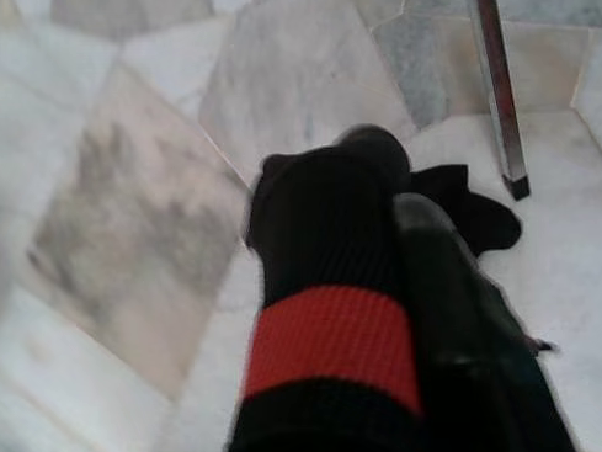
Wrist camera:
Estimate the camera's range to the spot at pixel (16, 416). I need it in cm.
76.8 cm

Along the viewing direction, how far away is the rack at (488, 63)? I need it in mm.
516 mm

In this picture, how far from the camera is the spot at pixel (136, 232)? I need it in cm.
77.5 cm

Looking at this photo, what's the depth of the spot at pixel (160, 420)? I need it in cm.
71.6 cm

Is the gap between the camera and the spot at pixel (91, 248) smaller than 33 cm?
no

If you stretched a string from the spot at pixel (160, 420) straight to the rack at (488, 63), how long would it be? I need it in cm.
63.7 cm

